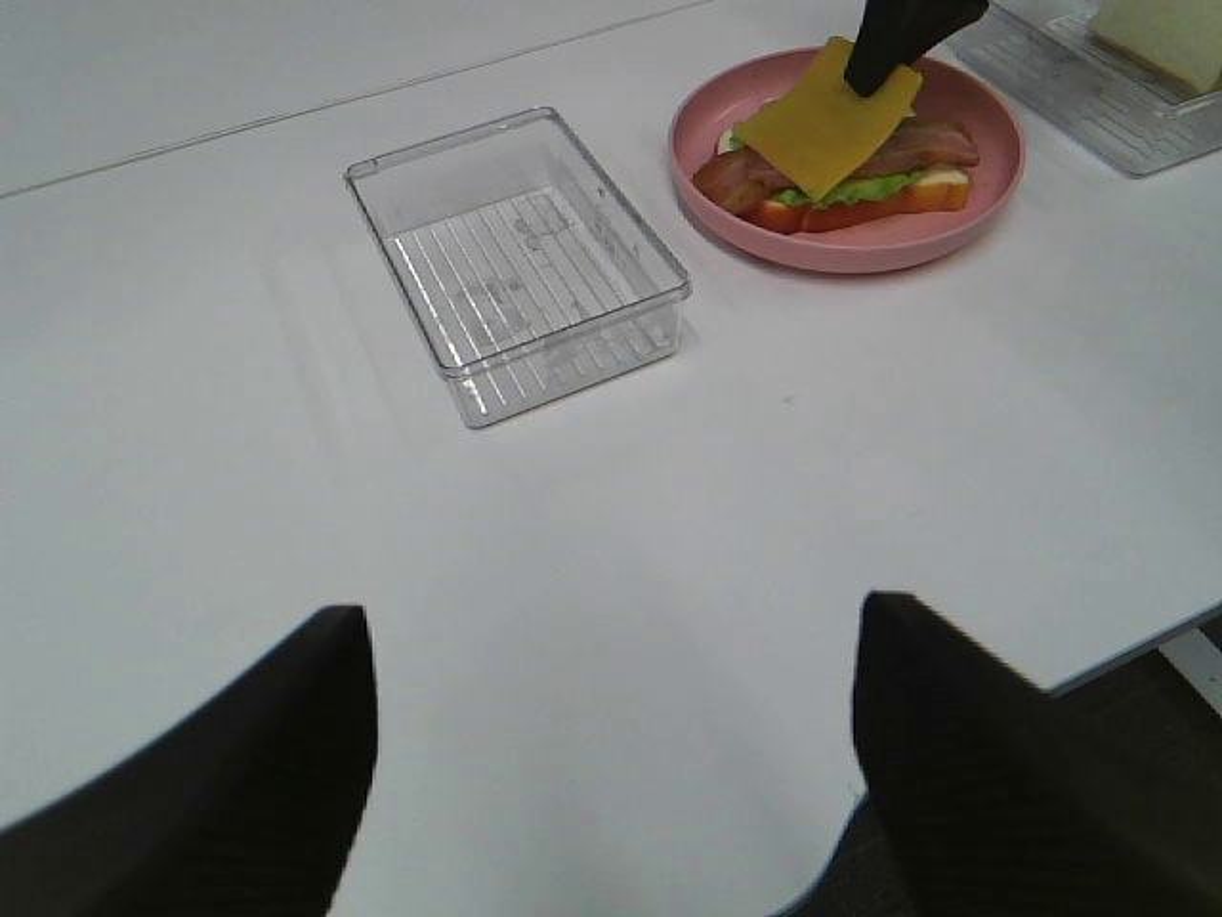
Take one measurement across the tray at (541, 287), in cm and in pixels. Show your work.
Actual span ≈ 13.5 cm
Edges: (410, 308), (628, 203)
Apparent span = √((628 − 410)² + (308 − 203)²) = 242 px
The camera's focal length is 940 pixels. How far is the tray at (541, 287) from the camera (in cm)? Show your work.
Distance = focal length × actual span ÷ apparent span = 940 × 13.5 ÷ 242 = 52.4 cm
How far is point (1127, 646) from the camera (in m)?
0.380
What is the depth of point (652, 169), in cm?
61.2
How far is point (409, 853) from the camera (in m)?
0.343
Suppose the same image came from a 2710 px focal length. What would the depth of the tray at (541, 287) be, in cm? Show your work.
Distance = focal length × actual span ÷ apparent span = 2710 × 13.5 ÷ 242 = 151.2 cm
